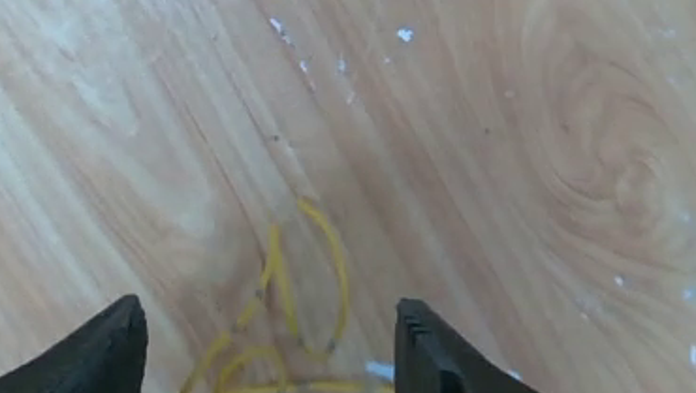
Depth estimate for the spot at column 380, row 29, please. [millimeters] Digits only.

166

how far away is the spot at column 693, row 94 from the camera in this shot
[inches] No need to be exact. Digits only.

7

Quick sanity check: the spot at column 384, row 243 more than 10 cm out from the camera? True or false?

true

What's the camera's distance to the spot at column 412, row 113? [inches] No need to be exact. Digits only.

7

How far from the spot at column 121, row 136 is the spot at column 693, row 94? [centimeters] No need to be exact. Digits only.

12

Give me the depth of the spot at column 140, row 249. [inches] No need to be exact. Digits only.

7

